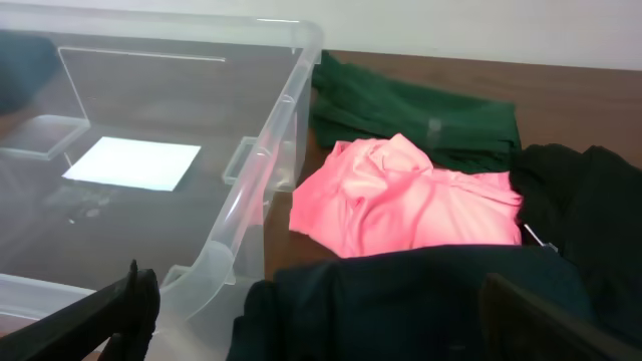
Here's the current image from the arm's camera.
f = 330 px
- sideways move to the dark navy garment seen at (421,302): right: 6.0 centimeters
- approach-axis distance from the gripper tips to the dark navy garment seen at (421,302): 7.0 centimeters
